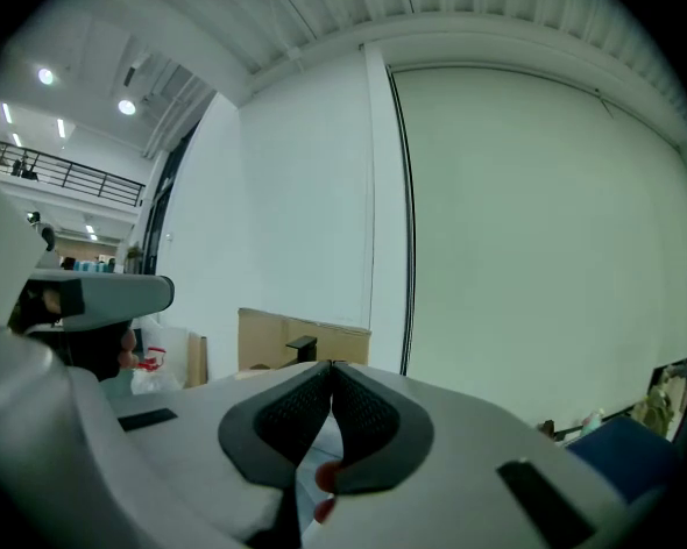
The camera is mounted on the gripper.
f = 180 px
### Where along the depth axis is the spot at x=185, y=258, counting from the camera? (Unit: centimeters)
Maybe 108.5 cm.

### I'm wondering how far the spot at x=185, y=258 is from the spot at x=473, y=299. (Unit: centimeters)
The distance is about 181.5 cm.

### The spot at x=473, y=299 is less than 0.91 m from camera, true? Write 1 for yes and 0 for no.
1

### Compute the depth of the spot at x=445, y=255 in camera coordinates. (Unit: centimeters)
I'd say 63.2 cm.

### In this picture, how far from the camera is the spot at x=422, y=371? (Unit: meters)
Around 0.609 m.

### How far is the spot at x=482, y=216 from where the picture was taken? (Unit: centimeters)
Depth: 58.6 cm.

